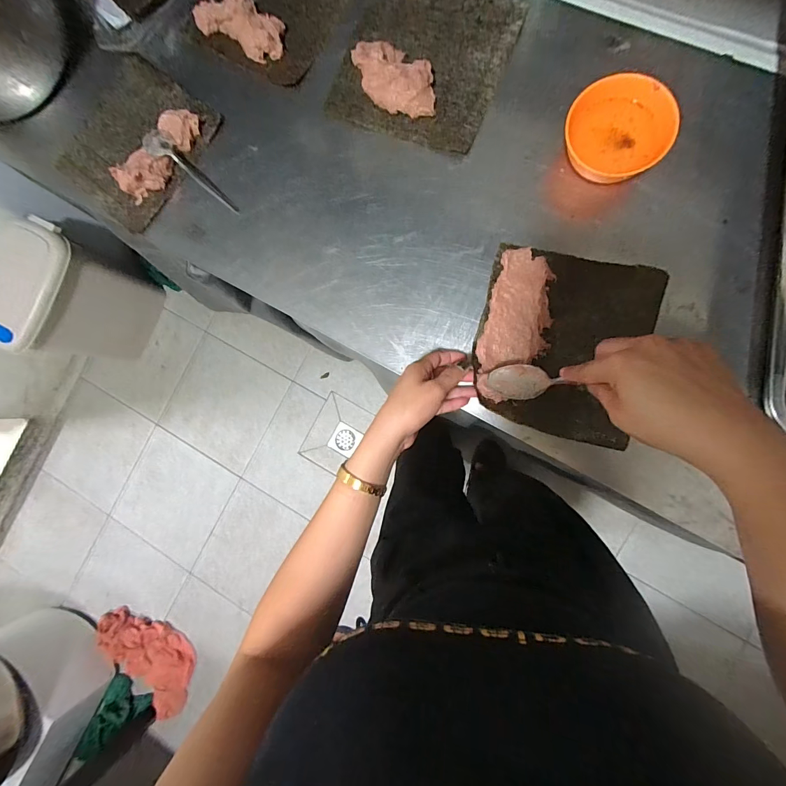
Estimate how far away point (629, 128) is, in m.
0.39
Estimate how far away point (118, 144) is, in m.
0.49
